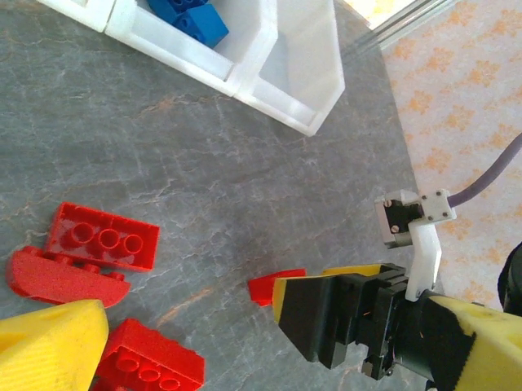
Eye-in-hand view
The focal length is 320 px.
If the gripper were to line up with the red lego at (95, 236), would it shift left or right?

I'm going with left.

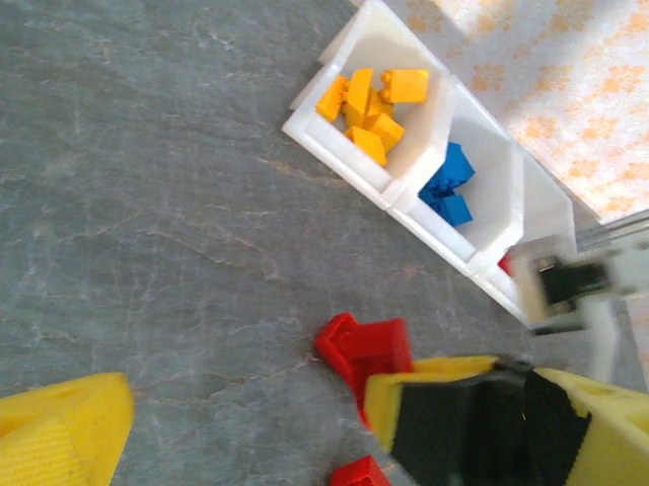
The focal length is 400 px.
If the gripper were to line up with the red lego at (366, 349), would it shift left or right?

I'm going with right.

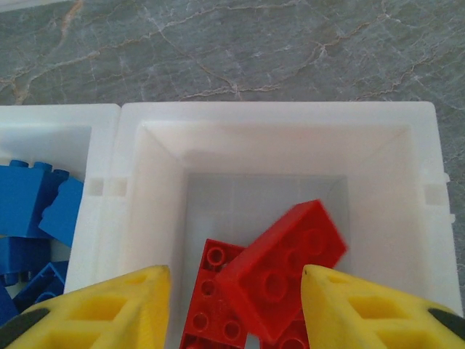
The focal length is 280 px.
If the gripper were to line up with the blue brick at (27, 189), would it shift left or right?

I'm going with left.

